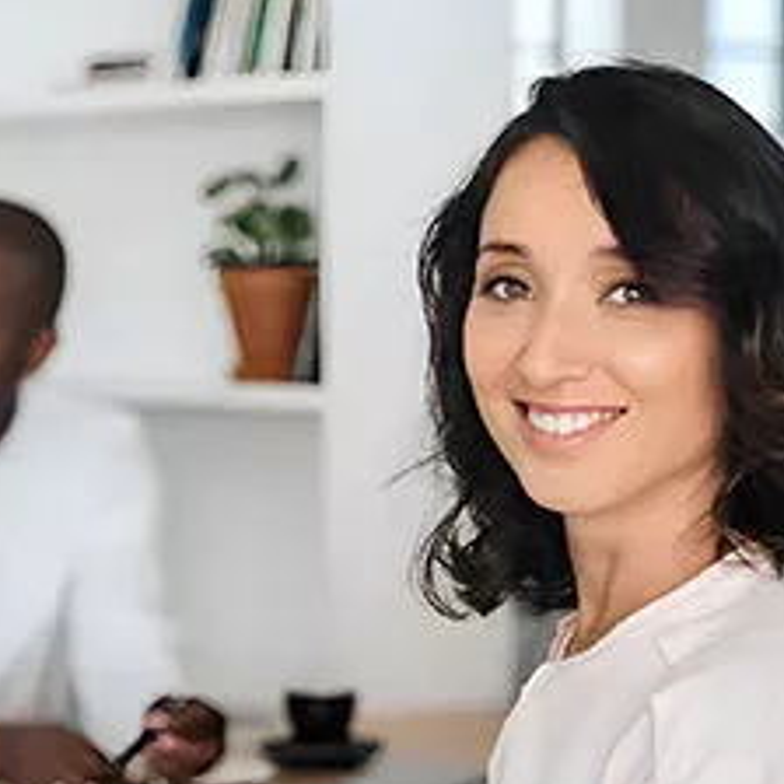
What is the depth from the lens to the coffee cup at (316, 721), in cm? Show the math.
Edges: (285, 715), (355, 715)
Actual span parallel to the image plane ~ 6.4 cm
Apparent span = 355 - 285 = 70 px
Focal length ~ 3180 px
Depth = focal length * actual span / apparent span = 3180 * 6.4 / 70 = 290.7 cm
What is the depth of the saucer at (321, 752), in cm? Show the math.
Edges: (263, 752), (378, 751)
Actual span parallel to the image plane ~ 10.5 cm
Apparent span = sqrt((378 - 263)**2 + (752 - 751)**2) = 115 px
Depth = focal length * actual span / apparent span = 3180 * 10.5 / 115 = 290.3 cm
